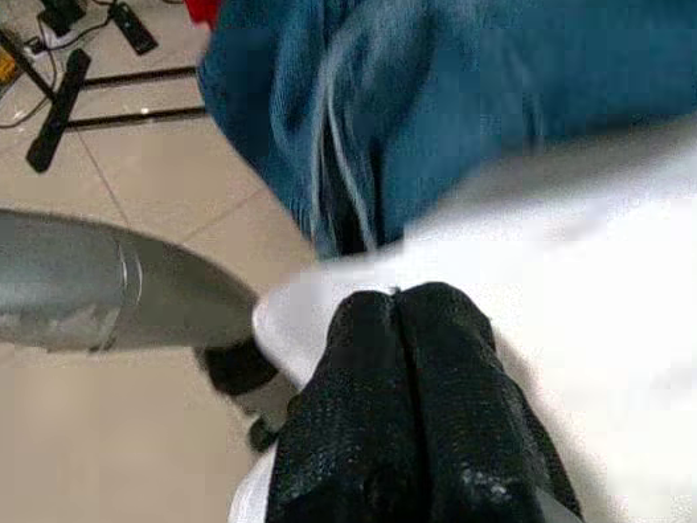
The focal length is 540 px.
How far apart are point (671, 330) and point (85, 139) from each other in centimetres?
127.5

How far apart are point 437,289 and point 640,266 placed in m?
0.05

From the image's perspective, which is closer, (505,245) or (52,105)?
(505,245)

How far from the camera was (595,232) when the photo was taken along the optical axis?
0.367ft

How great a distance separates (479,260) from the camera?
0.12 metres

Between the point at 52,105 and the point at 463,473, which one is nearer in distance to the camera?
the point at 463,473

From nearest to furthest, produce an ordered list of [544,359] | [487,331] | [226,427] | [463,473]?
[463,473], [487,331], [544,359], [226,427]

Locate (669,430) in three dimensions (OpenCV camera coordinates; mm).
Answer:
(53, 28, 88)

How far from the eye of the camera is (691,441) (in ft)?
0.28

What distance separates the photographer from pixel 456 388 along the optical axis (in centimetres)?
6.5

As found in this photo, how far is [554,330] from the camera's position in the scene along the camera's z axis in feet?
0.34

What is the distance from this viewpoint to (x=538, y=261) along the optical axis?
0.11 meters

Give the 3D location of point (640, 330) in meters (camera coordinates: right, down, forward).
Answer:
(0.054, 0.013, 0.098)

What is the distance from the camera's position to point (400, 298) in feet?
0.29

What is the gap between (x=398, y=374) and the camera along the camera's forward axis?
6.9 centimetres

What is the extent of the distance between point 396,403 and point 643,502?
4.9 cm

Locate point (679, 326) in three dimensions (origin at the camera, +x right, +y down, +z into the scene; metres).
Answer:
(0.059, 0.012, 0.095)

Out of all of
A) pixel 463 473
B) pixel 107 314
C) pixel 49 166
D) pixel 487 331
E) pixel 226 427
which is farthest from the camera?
pixel 49 166

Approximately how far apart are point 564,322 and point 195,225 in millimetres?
941

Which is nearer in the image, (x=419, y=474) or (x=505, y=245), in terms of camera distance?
(x=419, y=474)

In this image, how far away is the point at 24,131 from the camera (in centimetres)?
123.6

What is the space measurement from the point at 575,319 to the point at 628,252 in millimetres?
19
